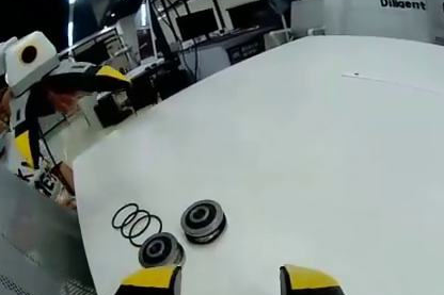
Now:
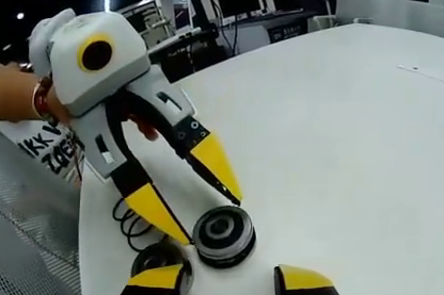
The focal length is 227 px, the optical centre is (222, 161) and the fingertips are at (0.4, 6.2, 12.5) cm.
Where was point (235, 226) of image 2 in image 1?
[210, 212]
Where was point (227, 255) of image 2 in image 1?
[206, 232]
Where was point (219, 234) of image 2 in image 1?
[199, 219]
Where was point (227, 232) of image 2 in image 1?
[205, 217]
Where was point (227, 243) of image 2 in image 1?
[205, 224]
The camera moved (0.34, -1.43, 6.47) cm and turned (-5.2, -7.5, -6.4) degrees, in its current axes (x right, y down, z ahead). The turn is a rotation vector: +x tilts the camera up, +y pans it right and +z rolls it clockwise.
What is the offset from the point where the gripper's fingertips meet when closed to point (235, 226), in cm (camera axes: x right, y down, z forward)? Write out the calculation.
In image 1: (210, 212)
Lens distortion: small
Corrected for the turn = (210, 212) rotated by (5.2, 7.5, 6.4) degrees = (235, 191)
Shift in y = 191 - 226 = -35 px
Pixels from centre = 191 - 161 = 30 px
Depth = (focal length * move down - pixels from centre * move ahead) / shift = (227 * (-1.43) - 30 * 6.47) / (-35) = (-324.61 - 194.1) / (-35) = -518.71 / (-35) = 14.8 cm
Right of the camera: about 0.8 cm
Down from the camera: about 4.4 cm
From the fingertips = (right, down, depth) - fingertips = (0.8, 4.4, 14.8) - (0.4, 6.2, 12.5) = (0.4, -1.8, 2.3) cm
If I closed now, would that point be between the fingertips? no
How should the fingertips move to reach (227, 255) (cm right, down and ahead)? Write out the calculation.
In image 1: (206, 232)
Lens distortion: small
Corrected for the turn = (206, 232) rotated by (5.2, 7.5, 6.4) degrees = (229, 209)
Shift in y = 209 - 255 = -46 px
Pixels from centre = 209 - 161 = 48 px
Depth = (focal length * move down - pixels from centre * move ahead) / shift = (227 * (-1.43) - 48 * 6.47) / (-46) = (-324.61 - 310.56) / (-46) = -635.17 / (-46) = 13.8 cm
Right of the camera: about 0.3 cm
Down from the camera: about 6.1 cm
From the fingertips = (right, down, depth) - fingertips = (0.3, 6.1, 13.8) - (0.4, 6.2, 12.5) = (-0.1, -0.1, 1.3) cm
If I closed now, would that point be between the fingertips? maybe
